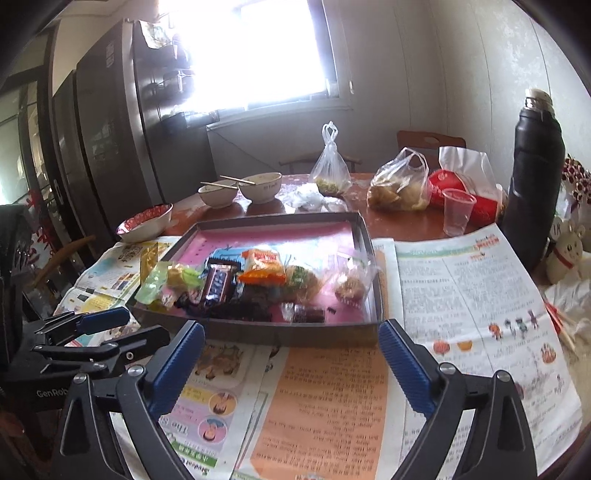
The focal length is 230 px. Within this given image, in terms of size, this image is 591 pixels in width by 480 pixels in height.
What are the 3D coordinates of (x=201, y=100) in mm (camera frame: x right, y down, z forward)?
(-541, -927, 1014)

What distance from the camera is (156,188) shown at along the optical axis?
2.892ft

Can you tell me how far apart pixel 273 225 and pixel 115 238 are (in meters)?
1.204

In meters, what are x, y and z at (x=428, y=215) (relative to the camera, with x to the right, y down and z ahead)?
(0.283, -0.090, 0.409)

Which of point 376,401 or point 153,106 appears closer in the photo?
point 376,401

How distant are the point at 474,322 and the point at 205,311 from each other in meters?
0.304

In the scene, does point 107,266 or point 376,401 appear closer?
point 376,401

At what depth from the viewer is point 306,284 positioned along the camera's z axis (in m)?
0.226

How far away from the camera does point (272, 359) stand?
205 mm

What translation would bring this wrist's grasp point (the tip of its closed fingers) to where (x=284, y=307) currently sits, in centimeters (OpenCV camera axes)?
(-0.9, 0.8, 7.4)

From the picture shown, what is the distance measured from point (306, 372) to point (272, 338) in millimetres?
46

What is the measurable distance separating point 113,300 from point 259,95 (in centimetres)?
141.2

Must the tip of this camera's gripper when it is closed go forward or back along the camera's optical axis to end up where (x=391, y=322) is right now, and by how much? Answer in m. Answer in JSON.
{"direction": "back", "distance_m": 0.026}

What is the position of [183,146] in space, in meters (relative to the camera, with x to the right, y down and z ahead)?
(-0.597, -0.605, 1.017)

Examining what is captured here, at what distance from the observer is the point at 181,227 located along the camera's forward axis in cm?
51.9

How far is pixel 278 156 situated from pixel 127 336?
4.545ft

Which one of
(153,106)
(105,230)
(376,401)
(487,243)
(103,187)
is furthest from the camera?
(105,230)

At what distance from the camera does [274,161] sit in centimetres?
133.8

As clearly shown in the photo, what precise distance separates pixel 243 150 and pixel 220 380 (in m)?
1.408

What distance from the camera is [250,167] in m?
1.374

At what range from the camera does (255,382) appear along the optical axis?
0.185 metres

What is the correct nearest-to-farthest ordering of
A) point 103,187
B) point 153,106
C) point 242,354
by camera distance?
1. point 242,354
2. point 153,106
3. point 103,187

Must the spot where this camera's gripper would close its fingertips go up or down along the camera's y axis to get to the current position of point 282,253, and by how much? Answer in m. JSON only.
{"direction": "up", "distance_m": 0.043}

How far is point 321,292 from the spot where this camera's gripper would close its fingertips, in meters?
0.093

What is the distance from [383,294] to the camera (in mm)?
252

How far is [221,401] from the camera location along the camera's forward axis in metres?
0.169

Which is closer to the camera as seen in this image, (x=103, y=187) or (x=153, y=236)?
(x=153, y=236)
